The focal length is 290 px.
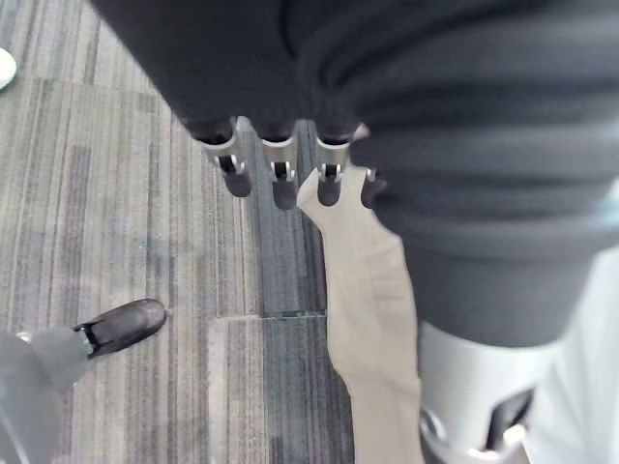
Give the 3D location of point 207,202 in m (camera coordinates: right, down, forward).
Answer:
(-0.230, -0.081, 0.609)

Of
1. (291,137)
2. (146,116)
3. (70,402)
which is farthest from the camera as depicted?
(146,116)

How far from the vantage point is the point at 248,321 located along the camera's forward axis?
0.584 m

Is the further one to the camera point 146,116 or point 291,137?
point 146,116

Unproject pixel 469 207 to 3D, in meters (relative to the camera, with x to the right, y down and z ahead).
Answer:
(0.024, -0.005, 0.046)

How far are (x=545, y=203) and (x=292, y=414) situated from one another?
2.102 feet

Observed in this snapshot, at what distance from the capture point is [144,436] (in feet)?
1.628

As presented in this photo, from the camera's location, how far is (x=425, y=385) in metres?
0.064

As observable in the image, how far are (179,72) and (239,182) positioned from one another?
0.327ft

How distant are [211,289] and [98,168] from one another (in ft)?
1.027

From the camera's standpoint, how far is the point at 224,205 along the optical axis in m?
0.620

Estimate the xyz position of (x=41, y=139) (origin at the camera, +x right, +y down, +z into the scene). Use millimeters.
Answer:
(-510, -188, 534)

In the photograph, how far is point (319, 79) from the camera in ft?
0.194

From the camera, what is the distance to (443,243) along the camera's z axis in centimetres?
5.0

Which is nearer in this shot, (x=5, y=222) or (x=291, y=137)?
(x=291, y=137)

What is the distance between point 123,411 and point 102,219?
338 millimetres

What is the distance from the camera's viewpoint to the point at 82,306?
19.84 inches

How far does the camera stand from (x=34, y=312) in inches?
18.86

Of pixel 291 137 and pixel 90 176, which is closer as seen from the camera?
pixel 291 137

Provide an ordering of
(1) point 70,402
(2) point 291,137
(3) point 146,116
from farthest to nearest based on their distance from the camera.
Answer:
(3) point 146,116 → (1) point 70,402 → (2) point 291,137

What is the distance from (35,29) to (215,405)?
0.820 meters

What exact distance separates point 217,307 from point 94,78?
526mm

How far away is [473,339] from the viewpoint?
0.052 m
